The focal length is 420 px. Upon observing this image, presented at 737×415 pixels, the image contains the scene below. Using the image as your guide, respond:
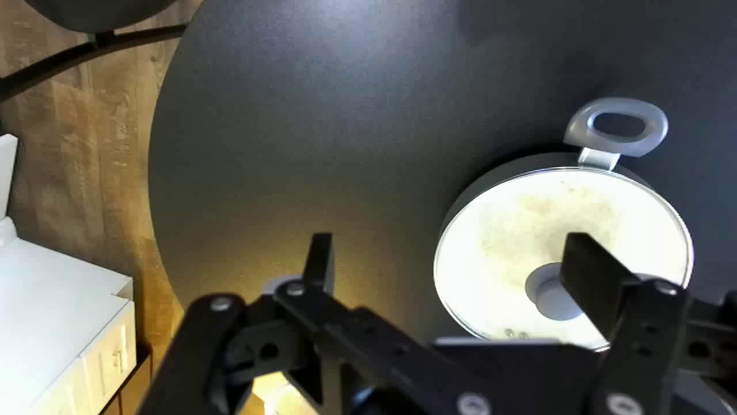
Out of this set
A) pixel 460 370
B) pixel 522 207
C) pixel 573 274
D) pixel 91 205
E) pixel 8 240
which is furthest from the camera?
pixel 8 240

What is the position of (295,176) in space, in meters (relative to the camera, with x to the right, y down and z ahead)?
(-0.099, -0.043, 0.555)

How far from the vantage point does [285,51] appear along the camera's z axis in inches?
18.59

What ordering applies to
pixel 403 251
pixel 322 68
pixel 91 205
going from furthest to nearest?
1. pixel 91 205
2. pixel 403 251
3. pixel 322 68

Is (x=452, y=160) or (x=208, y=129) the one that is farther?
(x=208, y=129)

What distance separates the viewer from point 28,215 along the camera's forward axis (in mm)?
1811

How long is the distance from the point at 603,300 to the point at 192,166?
1.809ft

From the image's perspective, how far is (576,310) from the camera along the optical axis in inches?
17.24

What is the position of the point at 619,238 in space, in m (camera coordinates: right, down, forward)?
(0.303, 0.036, 0.516)

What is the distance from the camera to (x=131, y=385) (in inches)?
82.84

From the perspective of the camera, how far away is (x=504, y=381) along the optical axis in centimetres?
8.5

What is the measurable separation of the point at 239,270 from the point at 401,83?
38.9cm

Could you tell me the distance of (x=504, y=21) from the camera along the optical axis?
41.9cm

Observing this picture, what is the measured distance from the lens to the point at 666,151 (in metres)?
0.456

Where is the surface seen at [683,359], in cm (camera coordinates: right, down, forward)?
(8.4, 4.1, 11.4)

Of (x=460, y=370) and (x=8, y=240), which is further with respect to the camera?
(x=8, y=240)

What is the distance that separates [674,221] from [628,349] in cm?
42.1

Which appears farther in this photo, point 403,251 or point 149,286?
point 149,286

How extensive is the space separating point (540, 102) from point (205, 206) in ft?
1.509

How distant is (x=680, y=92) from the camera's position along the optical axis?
0.424 metres

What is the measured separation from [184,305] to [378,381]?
73.8 centimetres

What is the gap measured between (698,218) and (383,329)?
0.547 metres

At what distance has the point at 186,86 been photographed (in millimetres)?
515
